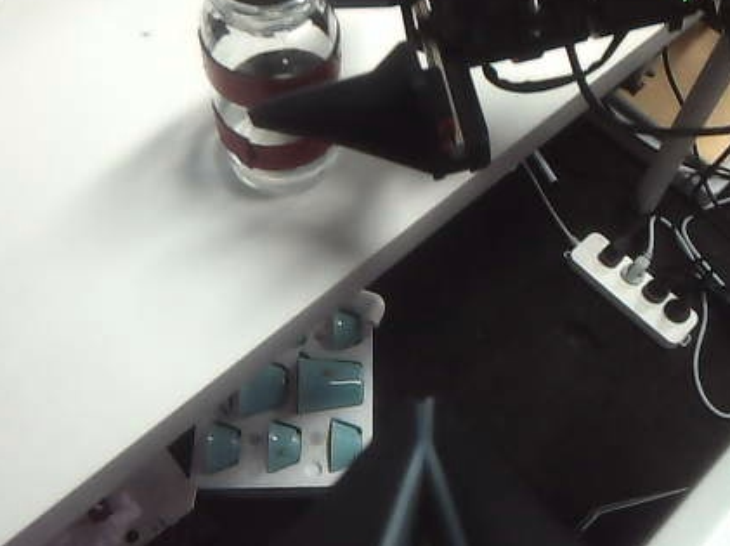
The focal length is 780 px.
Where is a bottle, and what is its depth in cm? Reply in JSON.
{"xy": [266, 23], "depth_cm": 32.4}
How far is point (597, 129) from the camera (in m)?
1.394
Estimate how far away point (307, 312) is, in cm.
40.5
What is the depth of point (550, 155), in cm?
136.0
